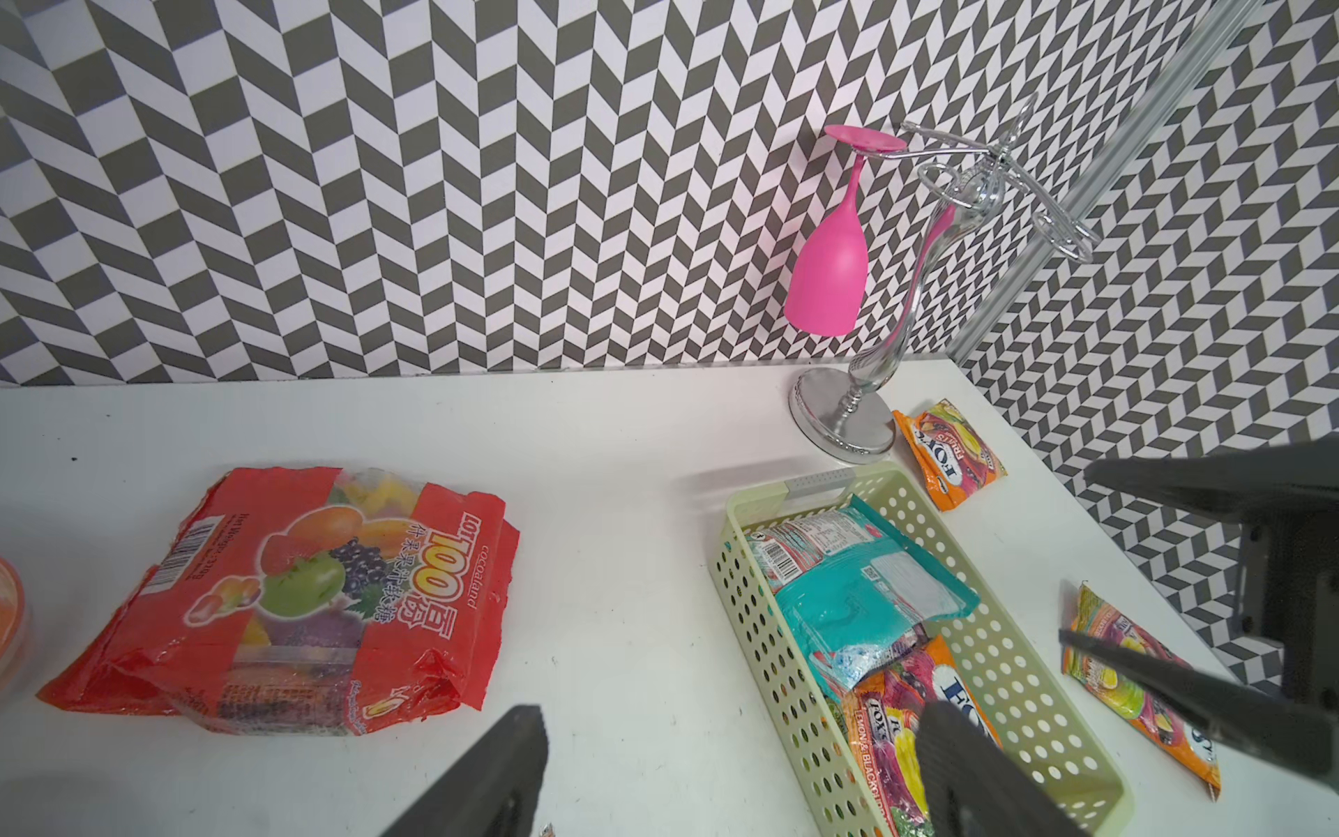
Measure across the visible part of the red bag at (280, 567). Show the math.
Physical size ≈ 15.7 cm
Endpoints: (270, 733), (287, 469)
Size in pixels = √((287 - 270)² + (733 - 469)²) = 265 px
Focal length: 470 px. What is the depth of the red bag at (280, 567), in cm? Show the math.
Depth = focal length · physical size / size in pixels = 470 · 15.7 / 265 = 27.8 cm
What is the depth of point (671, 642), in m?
0.376
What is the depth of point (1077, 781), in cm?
35.5
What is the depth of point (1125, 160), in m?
0.667
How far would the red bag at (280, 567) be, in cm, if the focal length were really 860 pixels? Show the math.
Depth = focal length · physical size / size in pixels = 860 · 15.7 / 265 = 51.0 cm
